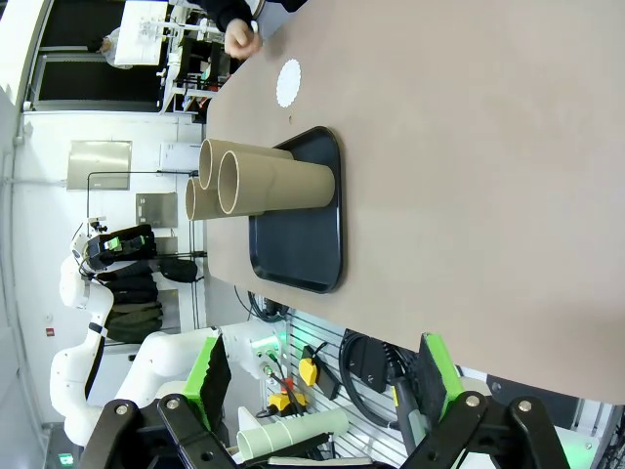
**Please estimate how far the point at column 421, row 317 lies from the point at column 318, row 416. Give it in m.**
0.484 metres

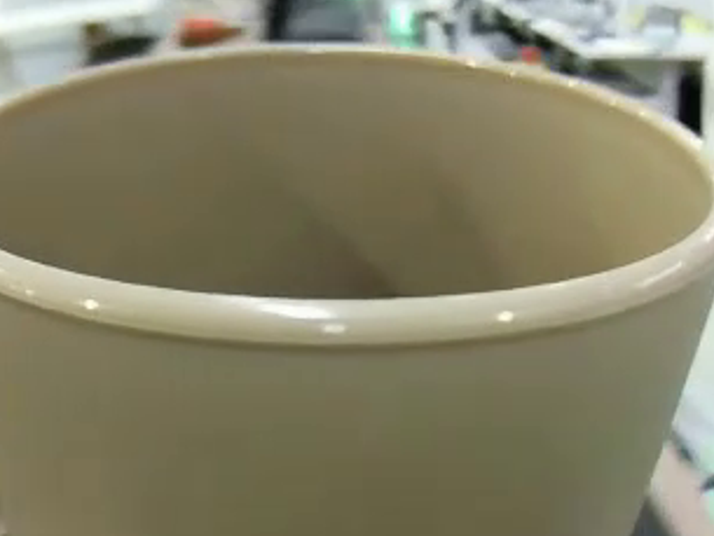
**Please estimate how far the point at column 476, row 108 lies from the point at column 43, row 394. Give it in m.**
0.070 metres

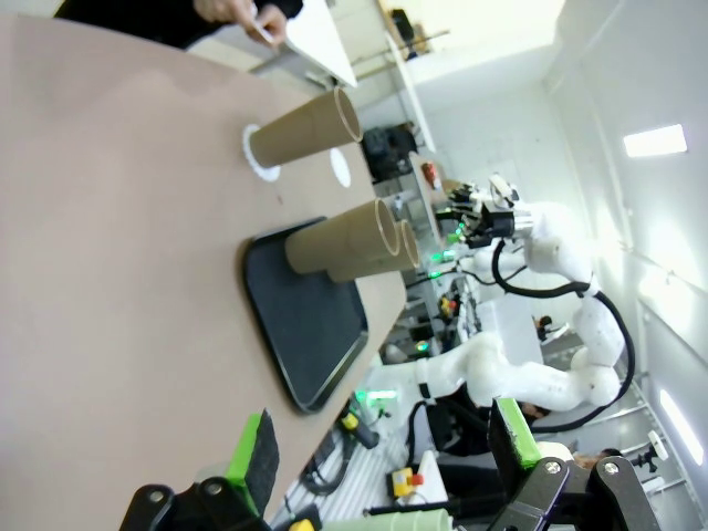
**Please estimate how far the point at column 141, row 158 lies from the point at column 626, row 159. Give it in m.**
3.986 metres

